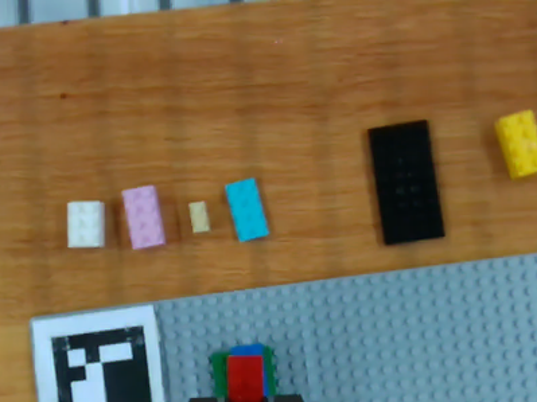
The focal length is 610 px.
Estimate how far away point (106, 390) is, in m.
0.31
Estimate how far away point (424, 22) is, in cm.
31.5
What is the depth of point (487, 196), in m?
0.31
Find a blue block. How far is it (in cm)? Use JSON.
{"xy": [242, 194], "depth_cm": 31.2}
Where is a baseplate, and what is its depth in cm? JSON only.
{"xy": [479, 350], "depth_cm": 30.7}
